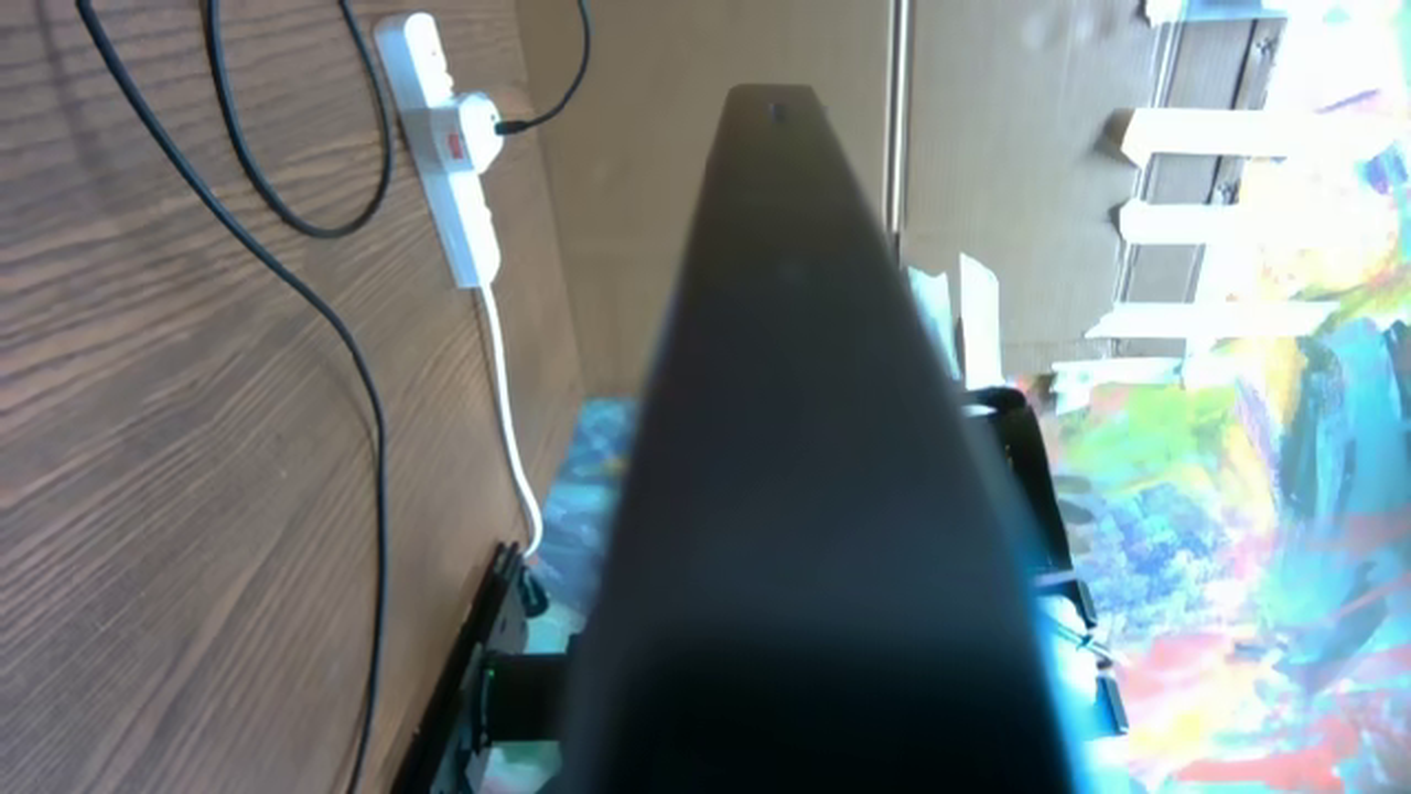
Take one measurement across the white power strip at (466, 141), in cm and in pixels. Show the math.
True size ≈ 6.2 cm
Opposite edges: (416, 158), (495, 132)
Apparent size = sqrt((495 - 416)^2 + (158 - 132)^2) = 83 px
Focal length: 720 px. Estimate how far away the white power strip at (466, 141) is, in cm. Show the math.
Distance = focal length * true size / apparent size = 720 * 6.2 / 83 = 53.8 cm
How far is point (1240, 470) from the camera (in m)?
1.119
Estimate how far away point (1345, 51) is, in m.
0.832
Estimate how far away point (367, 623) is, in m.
0.441
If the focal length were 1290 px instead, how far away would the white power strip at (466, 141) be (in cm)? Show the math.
Distance = focal length * true size / apparent size = 1290 * 6.2 / 83 = 96.4 cm
